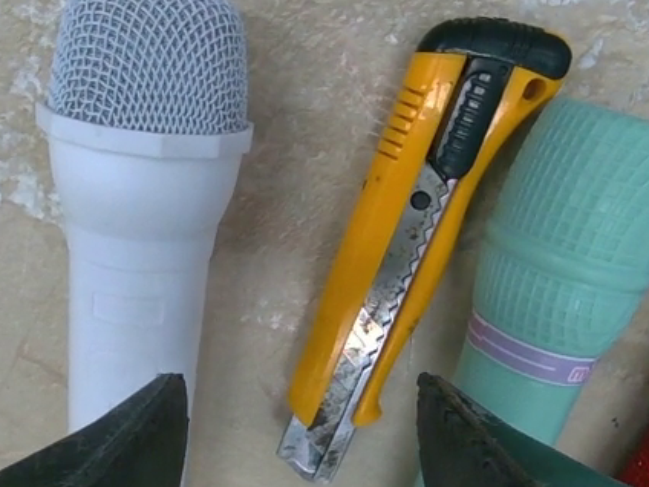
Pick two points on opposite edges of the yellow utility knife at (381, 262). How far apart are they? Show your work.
Actual size ≈ 14.0 cm
Opposite edges: (277, 454), (513, 21)
Size in pixels = sqrt((513 - 277)^2 + (454 - 21)^2) = 493 px
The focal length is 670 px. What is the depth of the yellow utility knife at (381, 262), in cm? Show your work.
Distance = focal length * actual size / size in pixels = 670 * 14.0 / 493 = 19.0 cm
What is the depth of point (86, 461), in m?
0.090
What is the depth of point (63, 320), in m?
0.199
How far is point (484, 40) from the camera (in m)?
0.168
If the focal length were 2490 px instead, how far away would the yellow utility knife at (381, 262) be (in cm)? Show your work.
Distance = focal length * actual size / size in pixels = 2490 * 14.0 / 493 = 70.7 cm
